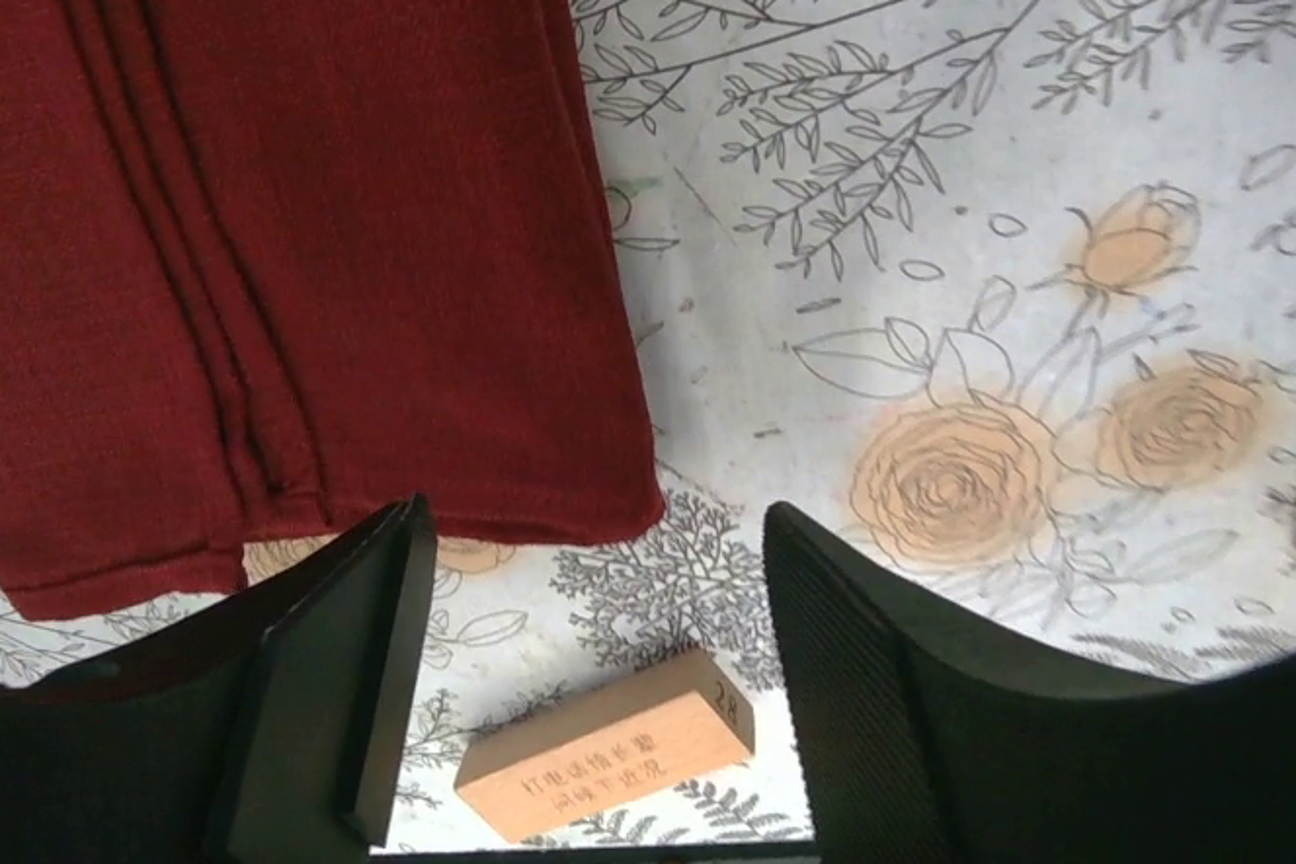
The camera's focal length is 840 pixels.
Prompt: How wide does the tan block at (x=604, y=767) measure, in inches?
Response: About 1.2 inches.

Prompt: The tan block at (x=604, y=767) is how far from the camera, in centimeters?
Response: It's 20.2 centimeters away.

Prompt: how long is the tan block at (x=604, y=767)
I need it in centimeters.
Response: Best guess, 7.8 centimeters.

